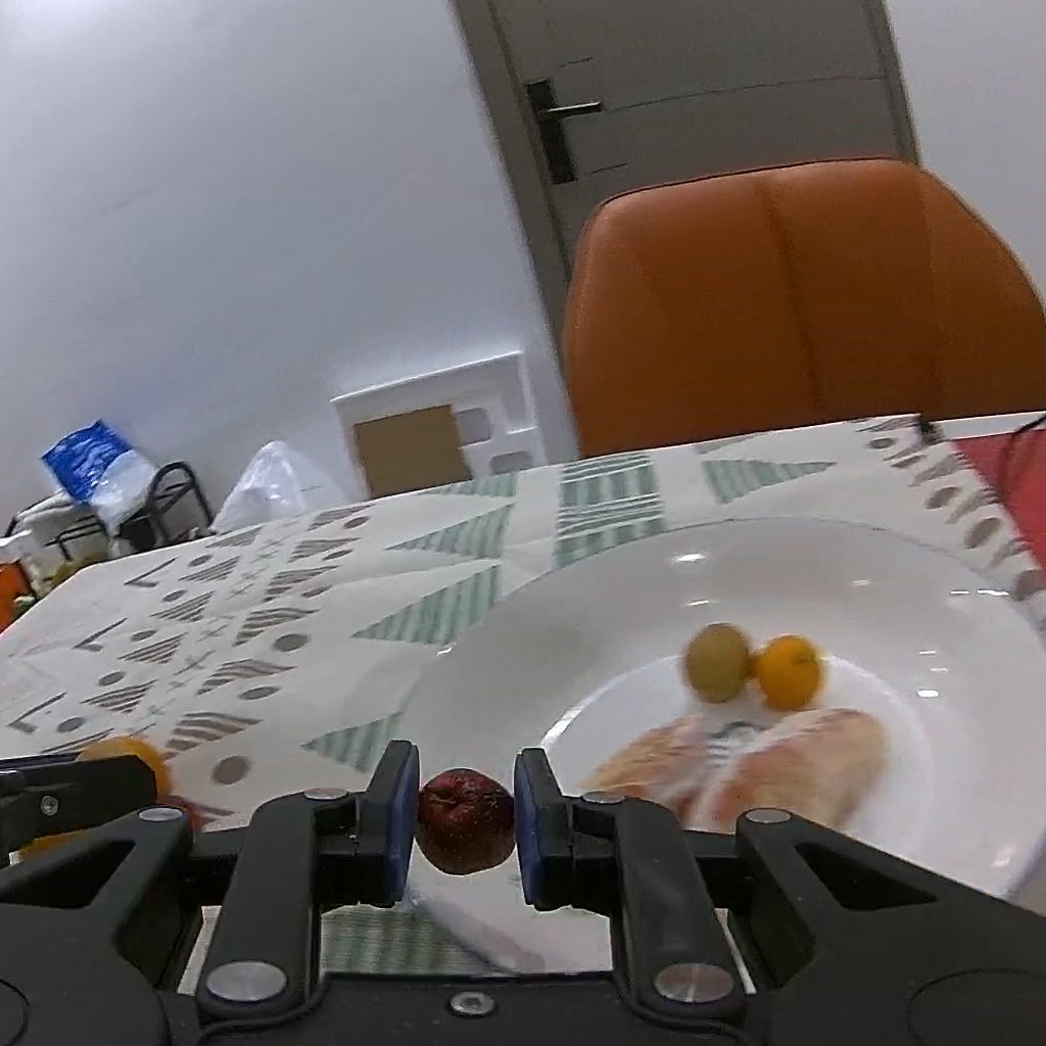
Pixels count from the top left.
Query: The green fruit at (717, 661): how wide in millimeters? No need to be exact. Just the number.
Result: 25
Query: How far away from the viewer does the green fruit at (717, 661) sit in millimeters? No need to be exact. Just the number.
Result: 244
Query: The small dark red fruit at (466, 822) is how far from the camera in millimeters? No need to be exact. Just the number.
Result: 121
